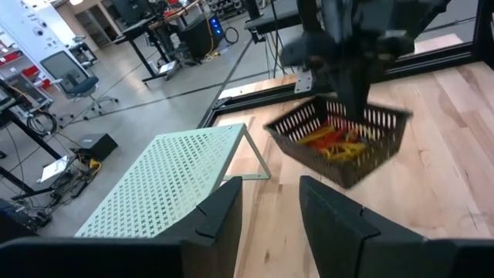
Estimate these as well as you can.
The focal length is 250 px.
Question: Along the gripper's forward direction, how far do the fingertips have left to the black basket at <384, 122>?
Answer: about 19.2 cm

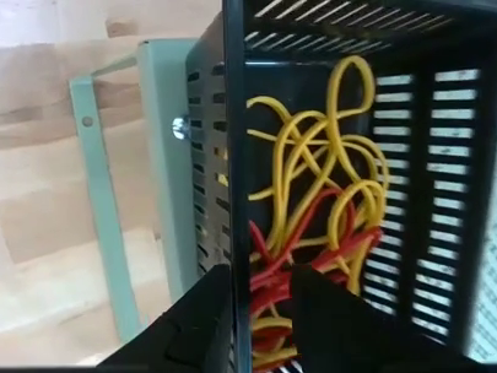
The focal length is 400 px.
Question: Along the gripper's forward direction, how far do the fingertips have left to the basket at <433, 44>?
Answer: about 6.8 cm

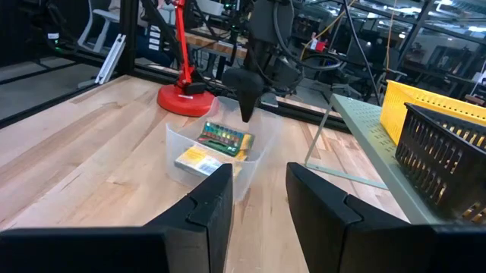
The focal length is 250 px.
Question: Along the gripper's forward direction, how far do the fingertips have left to the basket at <441, 150>?
Answer: about 6.0 cm

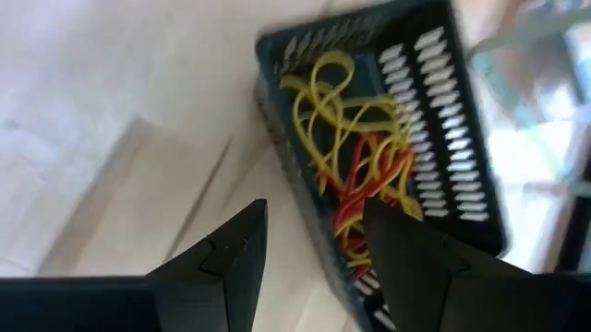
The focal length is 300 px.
Question: Along the gripper's forward direction, how far do the fingertips have left to the basket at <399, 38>?
Answer: about 9.3 cm

